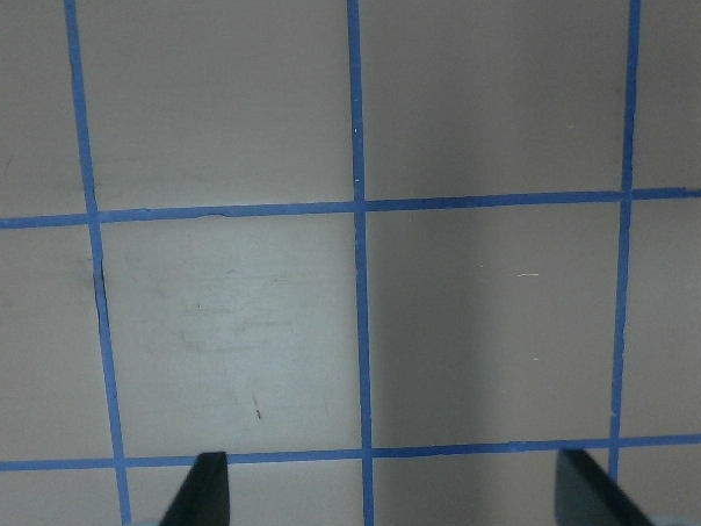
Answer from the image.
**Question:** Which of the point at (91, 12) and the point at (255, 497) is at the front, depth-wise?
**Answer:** point at (91, 12)

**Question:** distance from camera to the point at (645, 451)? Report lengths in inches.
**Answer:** 20.5

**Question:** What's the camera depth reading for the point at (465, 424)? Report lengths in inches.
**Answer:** 20.3

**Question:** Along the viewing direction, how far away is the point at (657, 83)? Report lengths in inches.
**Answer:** 18.5

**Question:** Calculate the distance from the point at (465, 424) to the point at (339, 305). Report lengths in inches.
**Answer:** 6.6

